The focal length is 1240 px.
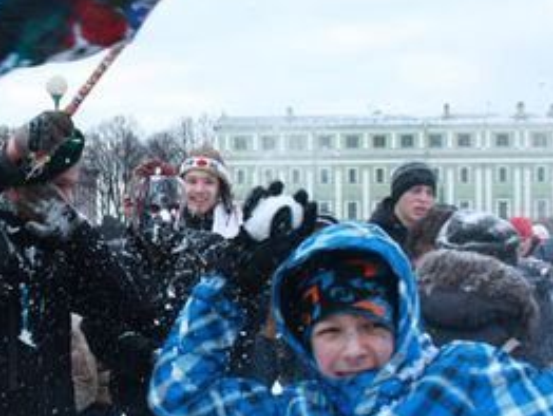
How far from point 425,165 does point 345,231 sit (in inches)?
172

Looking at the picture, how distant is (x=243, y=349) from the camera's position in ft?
11.9

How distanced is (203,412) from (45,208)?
1.09m

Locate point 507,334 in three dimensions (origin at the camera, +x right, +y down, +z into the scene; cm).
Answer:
(92, 51, 510)

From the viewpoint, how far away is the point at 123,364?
348cm

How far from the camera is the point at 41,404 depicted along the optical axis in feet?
12.1

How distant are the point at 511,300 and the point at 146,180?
62.3 inches

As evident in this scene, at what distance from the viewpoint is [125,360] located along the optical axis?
3472 millimetres

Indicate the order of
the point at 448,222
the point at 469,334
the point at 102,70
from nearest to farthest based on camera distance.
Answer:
1. the point at 102,70
2. the point at 469,334
3. the point at 448,222

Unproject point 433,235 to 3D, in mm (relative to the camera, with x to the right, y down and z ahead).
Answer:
(787, 144, 6423)

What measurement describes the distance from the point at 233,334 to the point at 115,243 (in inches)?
46.5

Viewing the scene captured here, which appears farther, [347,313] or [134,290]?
[134,290]

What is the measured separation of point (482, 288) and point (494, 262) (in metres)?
0.13

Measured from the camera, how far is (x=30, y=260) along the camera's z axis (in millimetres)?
3634

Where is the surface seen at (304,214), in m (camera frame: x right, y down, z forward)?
(0.06, 0.01, 2.76)

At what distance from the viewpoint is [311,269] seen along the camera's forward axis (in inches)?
101

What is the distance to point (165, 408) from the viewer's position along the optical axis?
269 centimetres

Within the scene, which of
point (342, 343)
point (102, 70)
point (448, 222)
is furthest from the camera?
point (448, 222)

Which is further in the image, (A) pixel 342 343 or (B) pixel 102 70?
(B) pixel 102 70

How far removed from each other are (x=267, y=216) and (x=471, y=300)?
7.93 feet

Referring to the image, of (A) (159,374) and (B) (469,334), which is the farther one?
(B) (469,334)

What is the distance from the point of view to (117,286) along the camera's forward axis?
3.52 metres

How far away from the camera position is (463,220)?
594cm
